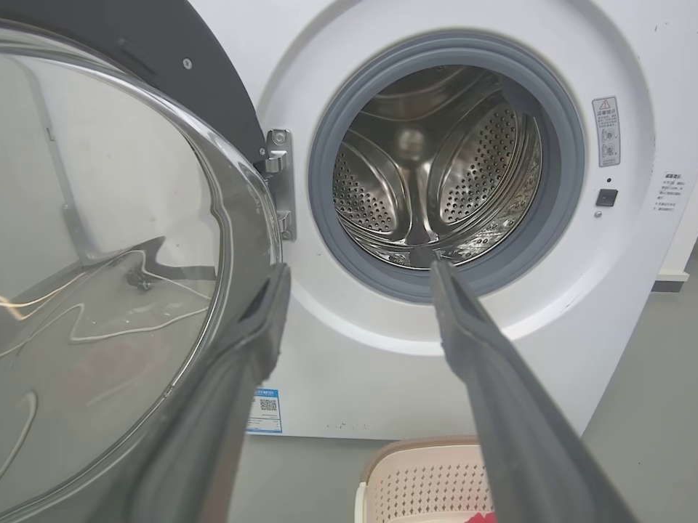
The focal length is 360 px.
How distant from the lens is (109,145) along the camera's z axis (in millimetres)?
220

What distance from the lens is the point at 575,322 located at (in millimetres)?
493

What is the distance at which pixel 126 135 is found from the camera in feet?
0.73

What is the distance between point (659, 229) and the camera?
421 millimetres

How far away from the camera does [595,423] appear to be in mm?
686

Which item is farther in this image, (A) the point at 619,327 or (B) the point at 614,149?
(A) the point at 619,327

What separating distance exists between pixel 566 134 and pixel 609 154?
0.06m

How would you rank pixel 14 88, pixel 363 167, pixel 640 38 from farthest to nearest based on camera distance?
pixel 363 167 > pixel 640 38 > pixel 14 88

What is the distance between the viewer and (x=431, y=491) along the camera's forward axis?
52.9 centimetres

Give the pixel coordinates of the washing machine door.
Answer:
(51, 218)

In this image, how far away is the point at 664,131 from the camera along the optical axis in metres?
0.37

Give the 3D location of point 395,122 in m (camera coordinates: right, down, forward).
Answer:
(0.100, -0.301, 0.756)

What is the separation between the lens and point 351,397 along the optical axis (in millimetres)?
588

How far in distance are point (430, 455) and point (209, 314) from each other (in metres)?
0.38

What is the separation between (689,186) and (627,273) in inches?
5.04

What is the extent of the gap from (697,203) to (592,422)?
0.79 meters

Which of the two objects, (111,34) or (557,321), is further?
(557,321)

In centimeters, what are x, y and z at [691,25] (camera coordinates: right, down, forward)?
(35.3, -24.5, 32.3)
